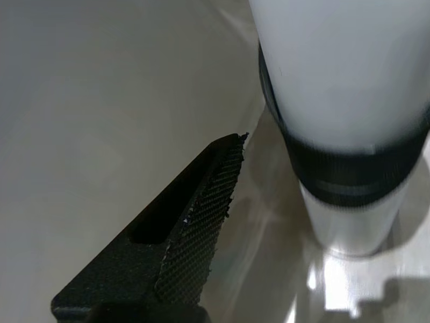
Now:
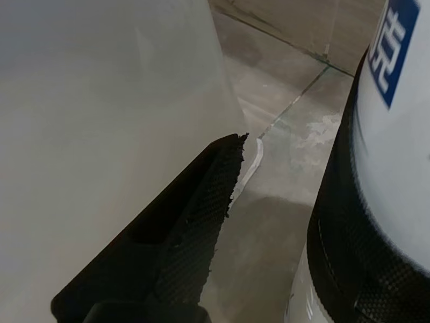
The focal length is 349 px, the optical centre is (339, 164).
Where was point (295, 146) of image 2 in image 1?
hidden
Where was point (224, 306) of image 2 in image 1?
[265, 204]
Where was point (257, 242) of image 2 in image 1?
[281, 151]
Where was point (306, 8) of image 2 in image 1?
out of view
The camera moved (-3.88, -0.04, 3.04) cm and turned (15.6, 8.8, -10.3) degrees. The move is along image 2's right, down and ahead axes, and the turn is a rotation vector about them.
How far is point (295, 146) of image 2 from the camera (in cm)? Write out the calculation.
Match in image 1: hidden, so can't triangulate
Depth ≈ 31.3 cm
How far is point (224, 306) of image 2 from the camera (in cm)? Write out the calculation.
Match in image 1: (265, 204)
Lens distortion: small
With the camera's turn undone = (265, 204) rotated by (-15.6, -8.8, 10.3) degrees = (183, 289)
Disparity in x = 183 − 224 = -41 px
Pixels from centre = 183 − 339 = -156 px
Depth = (focal length × move right − pixels from centre × move ahead) / disparity = (349 × (-3.88) − (-156) × 3.04) / (-41) = (-1354.12 − (-474.24)) / (-41) = -879.88 / (-41) = 21.5 cm
